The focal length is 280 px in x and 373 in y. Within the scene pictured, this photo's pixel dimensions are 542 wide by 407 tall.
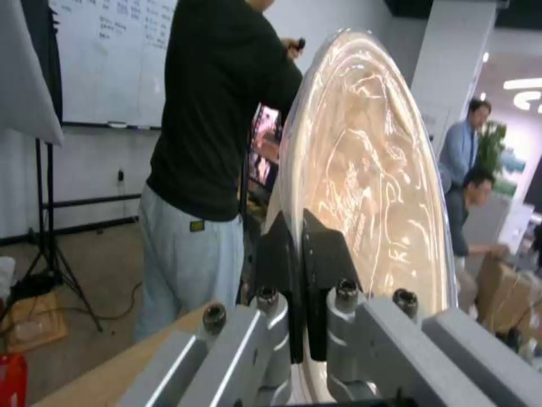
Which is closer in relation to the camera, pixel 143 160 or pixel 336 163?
pixel 336 163

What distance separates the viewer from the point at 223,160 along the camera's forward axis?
896 millimetres

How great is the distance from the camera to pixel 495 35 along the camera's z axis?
3.747m

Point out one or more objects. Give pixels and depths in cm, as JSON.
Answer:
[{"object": "beige bowl", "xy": [372, 169], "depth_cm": 20.0}]

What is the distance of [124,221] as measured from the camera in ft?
8.148

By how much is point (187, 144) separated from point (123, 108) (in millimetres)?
1553

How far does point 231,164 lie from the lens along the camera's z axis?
3.024 ft

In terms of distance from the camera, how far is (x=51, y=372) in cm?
140.1

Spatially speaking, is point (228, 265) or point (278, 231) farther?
point (228, 265)

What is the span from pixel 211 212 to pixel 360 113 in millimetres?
782

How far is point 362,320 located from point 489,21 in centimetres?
489.1

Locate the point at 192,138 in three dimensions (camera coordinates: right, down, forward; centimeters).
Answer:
(-23.6, -15.7, 84.4)

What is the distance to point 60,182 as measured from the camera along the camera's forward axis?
2.082 m

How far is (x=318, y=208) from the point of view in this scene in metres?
0.177

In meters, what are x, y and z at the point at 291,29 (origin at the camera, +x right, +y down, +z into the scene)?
(0.246, -1.481, 3.041)

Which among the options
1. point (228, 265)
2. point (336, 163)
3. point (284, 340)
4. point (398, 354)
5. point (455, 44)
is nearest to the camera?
point (398, 354)

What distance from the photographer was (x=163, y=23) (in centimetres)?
206.7

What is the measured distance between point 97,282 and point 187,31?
1701 mm
